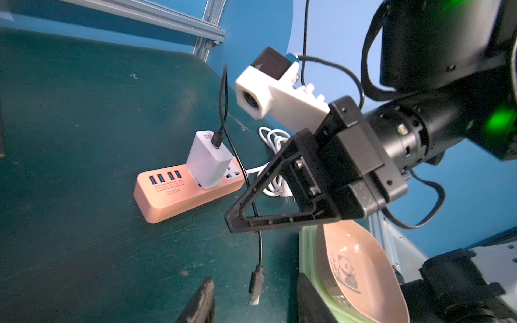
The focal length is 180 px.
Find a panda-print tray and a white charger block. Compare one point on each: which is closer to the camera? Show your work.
Panda-print tray: at (358, 277), depth ≈ 27.4 cm
White charger block: at (209, 160), depth ≈ 20.8 cm
Compare the depths: 20.8 < 27.4
Closer to the camera: white charger block
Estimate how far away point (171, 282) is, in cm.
17.9
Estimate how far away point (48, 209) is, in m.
0.162
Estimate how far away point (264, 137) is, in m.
0.457
